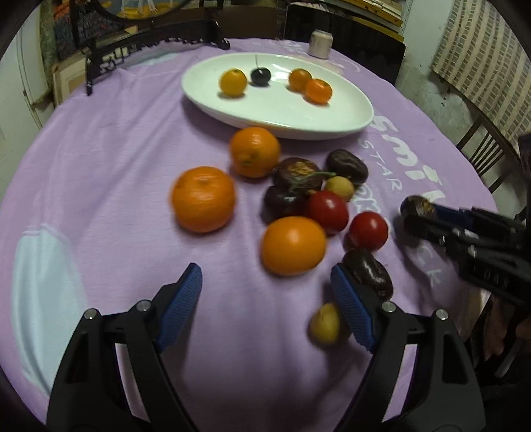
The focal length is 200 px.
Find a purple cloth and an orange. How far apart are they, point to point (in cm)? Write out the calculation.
Purple cloth: at (93, 182), depth ≈ 14.0 cm
Orange: at (203, 197), depth ≈ 11.7 cm
Difference across the image ≈ 12.8 cm
Depth difference = 14.0 - 11.7 = 2.3 cm
Straight-line distance = sqrt(difference across the image^2 + depth difference^2) = sqrt(12.8^2 + 2.3^2) = 13.0 cm
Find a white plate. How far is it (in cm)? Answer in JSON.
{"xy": [271, 107], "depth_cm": 22.9}
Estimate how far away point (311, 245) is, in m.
0.109
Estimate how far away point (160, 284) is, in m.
0.110
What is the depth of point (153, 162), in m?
0.158
